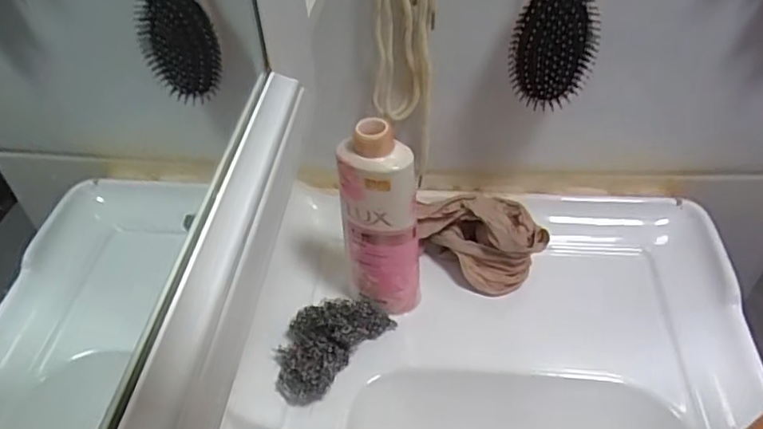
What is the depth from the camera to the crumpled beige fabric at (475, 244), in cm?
58.5
